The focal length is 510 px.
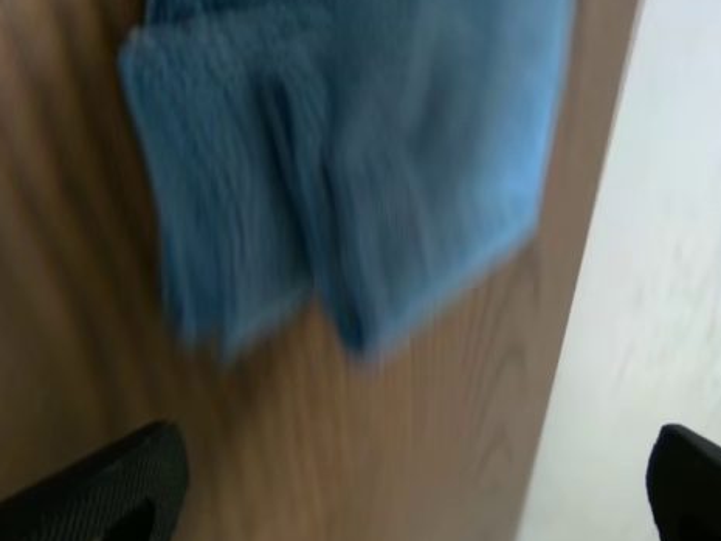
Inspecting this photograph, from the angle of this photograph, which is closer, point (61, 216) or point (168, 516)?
point (168, 516)

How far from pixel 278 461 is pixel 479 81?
18.8 centimetres

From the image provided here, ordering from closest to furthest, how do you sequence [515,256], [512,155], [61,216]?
1. [61,216]
2. [512,155]
3. [515,256]

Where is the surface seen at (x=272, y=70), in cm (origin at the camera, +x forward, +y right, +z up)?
(13.0, -2.2, 5.1)

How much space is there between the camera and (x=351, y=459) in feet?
0.949

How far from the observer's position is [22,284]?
0.136 m

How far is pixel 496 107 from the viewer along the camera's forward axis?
0.167 m

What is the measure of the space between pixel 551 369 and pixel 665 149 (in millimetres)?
241

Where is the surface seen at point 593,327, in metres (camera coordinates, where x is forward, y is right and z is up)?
(0.465, 0.225, -0.056)

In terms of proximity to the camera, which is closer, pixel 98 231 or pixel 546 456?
pixel 98 231

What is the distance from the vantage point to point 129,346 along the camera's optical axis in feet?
0.536

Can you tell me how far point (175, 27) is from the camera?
0.127 m

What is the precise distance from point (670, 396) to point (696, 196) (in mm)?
203

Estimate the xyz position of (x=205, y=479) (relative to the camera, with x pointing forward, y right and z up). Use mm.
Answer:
(213, -63, -86)

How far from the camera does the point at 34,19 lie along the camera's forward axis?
114mm

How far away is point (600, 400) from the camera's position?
1.649ft

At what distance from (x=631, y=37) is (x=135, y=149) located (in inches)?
12.45

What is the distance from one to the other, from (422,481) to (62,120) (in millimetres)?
343

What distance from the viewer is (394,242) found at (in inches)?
6.16

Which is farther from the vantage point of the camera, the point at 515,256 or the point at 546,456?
the point at 546,456

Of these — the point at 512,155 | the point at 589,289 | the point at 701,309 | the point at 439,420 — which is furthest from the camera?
the point at 589,289

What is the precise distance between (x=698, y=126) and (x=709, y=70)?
3.7 cm

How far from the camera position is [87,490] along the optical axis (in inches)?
2.83
